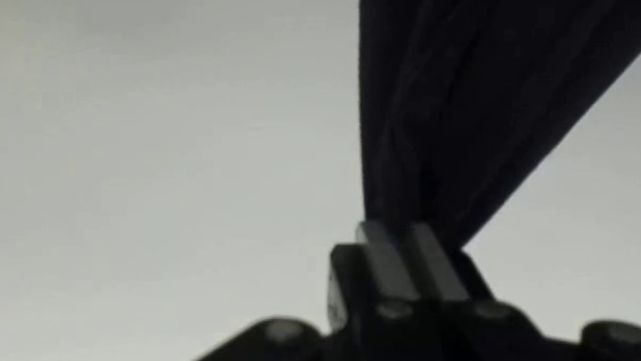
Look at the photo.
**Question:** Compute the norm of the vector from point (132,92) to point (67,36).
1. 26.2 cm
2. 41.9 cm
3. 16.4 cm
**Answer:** 3

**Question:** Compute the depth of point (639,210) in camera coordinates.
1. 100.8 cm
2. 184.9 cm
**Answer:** 1

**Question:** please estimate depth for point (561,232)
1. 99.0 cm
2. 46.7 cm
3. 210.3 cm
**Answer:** 1

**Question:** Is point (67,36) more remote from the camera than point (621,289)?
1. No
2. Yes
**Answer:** 2

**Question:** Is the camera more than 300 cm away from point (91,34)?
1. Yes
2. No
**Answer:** 2

